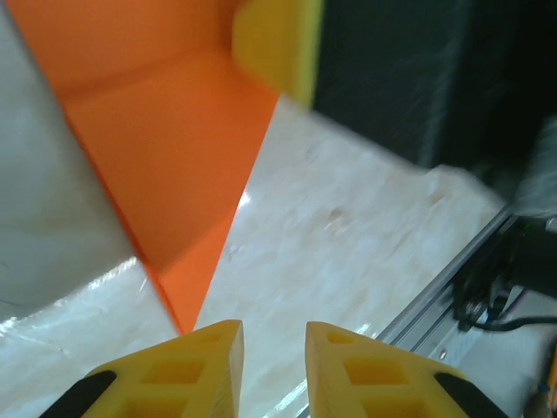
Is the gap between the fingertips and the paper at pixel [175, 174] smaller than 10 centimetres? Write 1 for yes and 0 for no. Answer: 1
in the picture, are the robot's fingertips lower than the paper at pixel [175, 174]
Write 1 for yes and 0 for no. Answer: 1.
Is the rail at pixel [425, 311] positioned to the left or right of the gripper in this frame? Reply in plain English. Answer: From the hand's current position, the rail at pixel [425, 311] is to the right.
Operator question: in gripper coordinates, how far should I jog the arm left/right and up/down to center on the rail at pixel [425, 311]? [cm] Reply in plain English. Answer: The sideways and vertical offset from the gripper's axis to the rail at pixel [425, 311] is 12 centimetres to the right and 12 centimetres down.
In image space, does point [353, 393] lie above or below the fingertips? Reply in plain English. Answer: In the image, point [353, 393] is below the fingertips.
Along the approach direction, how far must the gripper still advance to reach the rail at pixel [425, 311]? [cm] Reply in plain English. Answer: The forward distance from the fingertips along the tool axis to the rail at pixel [425, 311] is 14 centimetres.
